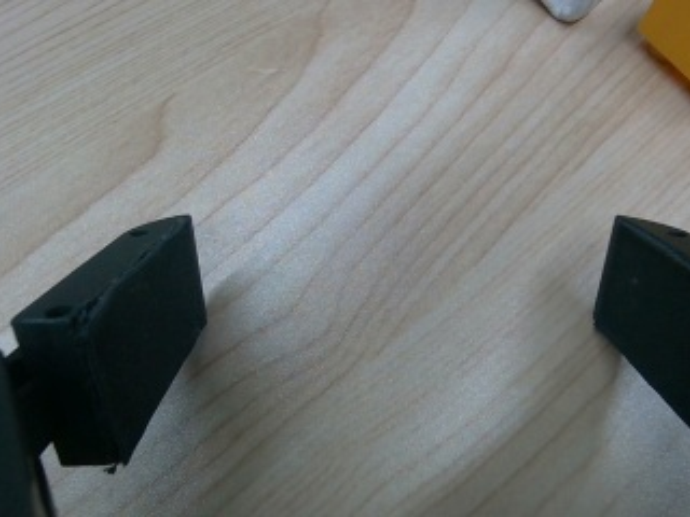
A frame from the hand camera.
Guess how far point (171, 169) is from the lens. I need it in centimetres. About 11.5 cm.
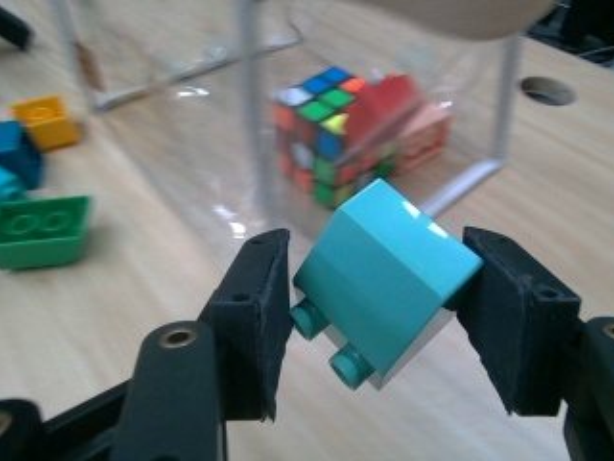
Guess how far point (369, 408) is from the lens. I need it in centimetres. About 18.5 cm.
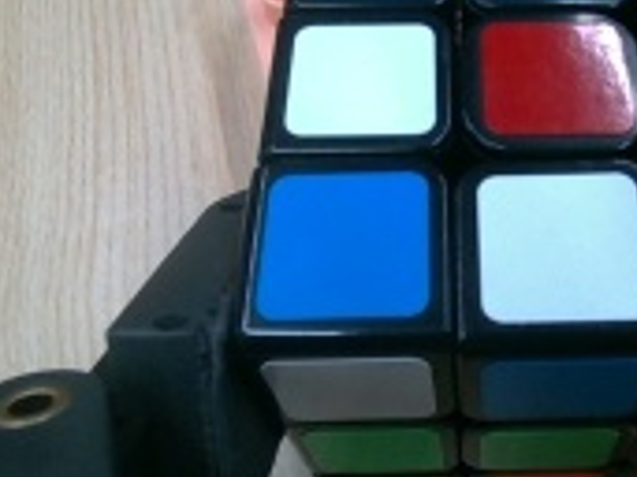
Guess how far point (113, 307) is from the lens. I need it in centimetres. About 13.9 cm.
